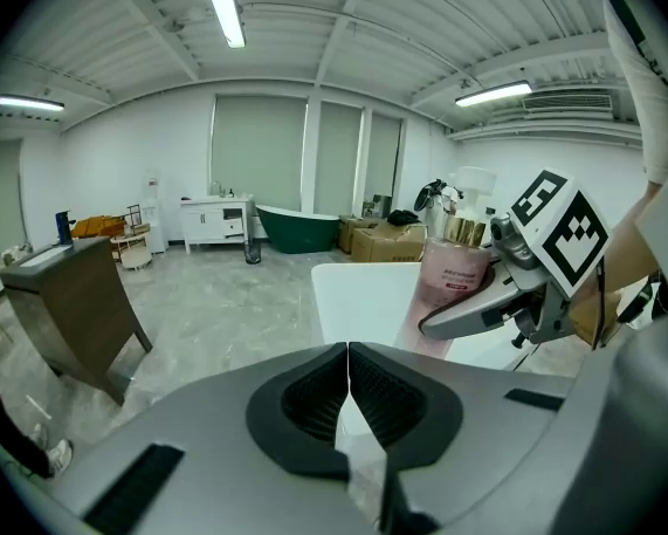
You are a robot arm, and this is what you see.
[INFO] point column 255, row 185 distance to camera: 2.55 m
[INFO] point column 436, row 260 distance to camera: 0.14 m
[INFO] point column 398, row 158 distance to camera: 2.93 m
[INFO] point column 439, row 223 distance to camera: 2.61 m
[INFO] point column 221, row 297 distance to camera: 1.44 m
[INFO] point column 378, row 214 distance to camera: 3.37 m
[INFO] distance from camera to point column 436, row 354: 0.16 m
